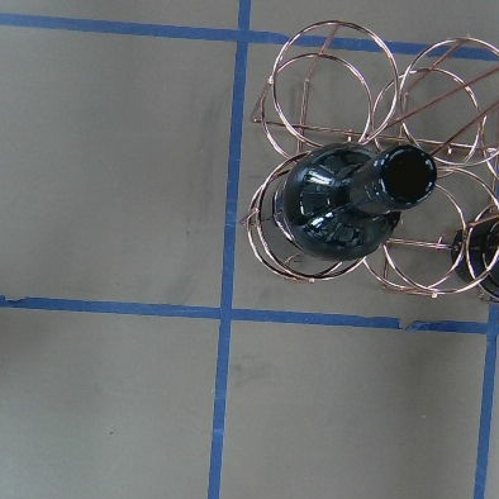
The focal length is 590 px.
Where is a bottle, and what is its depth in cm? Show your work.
Position in the image: (342, 196)
Opposite edges: (312, 153), (393, 229)
Span in pixels = sqrt((393 - 312)**2 + (229 - 153)**2) = 111 px
Actual span ~ 6.6 cm
Distance = focal length * actual span / span in pixels = 590 * 6.6 / 111 = 35.1 cm
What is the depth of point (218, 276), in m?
0.510
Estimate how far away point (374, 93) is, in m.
0.509
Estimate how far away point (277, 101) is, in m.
0.506
